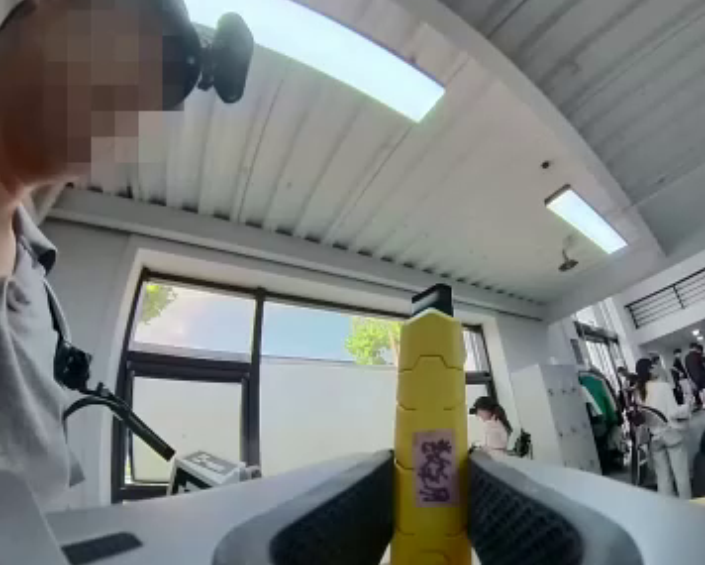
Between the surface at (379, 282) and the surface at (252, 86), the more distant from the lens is the surface at (379, 282).
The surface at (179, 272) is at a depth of 2.37 meters.
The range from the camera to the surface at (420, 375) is 0.11 meters.
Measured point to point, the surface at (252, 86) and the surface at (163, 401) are 2.08 meters apart.
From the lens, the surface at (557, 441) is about 2.29 meters away.
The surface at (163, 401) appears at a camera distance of 2.00 meters.
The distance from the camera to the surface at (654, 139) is 1.39 meters.
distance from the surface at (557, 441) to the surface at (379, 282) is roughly 2.43 meters
